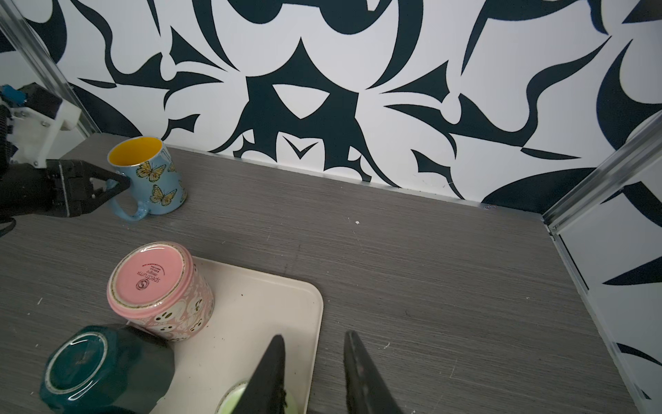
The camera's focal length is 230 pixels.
Find the depth of point (x=172, y=78). Give it in centimeters.
Answer:
50.7 centimetres
please estimate depth for point (x=233, y=214)
Give it in centimeters.
Answer:
47.3 centimetres
Which one is less deep in the scene, point (x=391, y=184) or point (x=330, y=319)?
Answer:
point (x=330, y=319)
What's the range from the camera to point (x=517, y=234), in centimeters?
Answer:
47.5 centimetres
Quick one: point (x=87, y=333) or point (x=208, y=44), which is farther out from the camera?
Answer:
point (x=208, y=44)
Taking depth into account, what's the distance between point (x=233, y=214) and point (x=172, y=78), in centimeters?
Answer:
31.4 centimetres
Checking: how far is point (x=87, y=333) from point (x=391, y=184), in centimeters?
Answer:
56.3 centimetres
